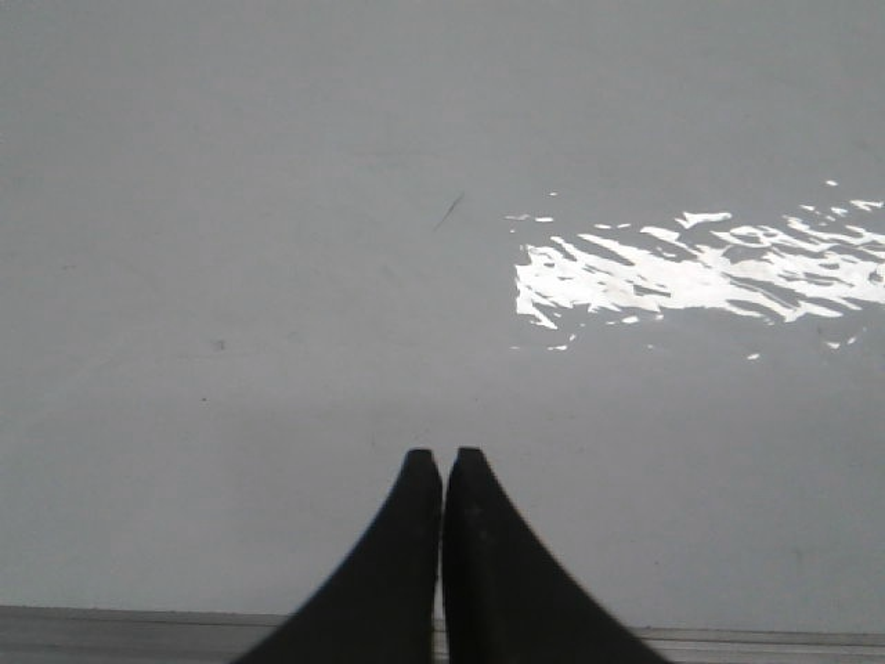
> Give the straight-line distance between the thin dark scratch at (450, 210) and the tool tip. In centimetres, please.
Roughly 13.6 cm.
